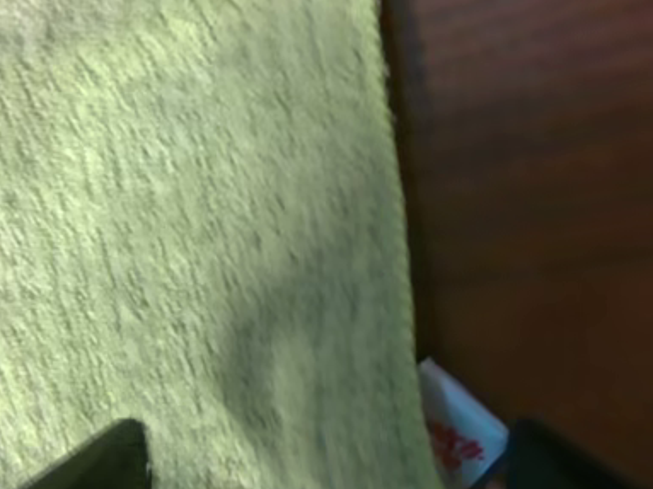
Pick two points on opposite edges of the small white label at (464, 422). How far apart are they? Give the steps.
Physical size: about 1.1 cm
Endpoints: (429, 431), (494, 415)
Apparent size = sqrt((494 - 429)^2 + (431 - 415)^2) = 67 px
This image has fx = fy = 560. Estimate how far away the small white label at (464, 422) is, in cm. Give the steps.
Distance = focal length * physical size / apparent size = 560 * 1.1 / 67 = 9.2 cm
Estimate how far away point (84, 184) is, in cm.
11.7
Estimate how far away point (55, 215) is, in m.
0.120
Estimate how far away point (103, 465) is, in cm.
7.6
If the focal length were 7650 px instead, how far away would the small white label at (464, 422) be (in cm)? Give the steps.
Distance = focal length * physical size / apparent size = 7650 * 1.1 / 67 = 125.6 cm
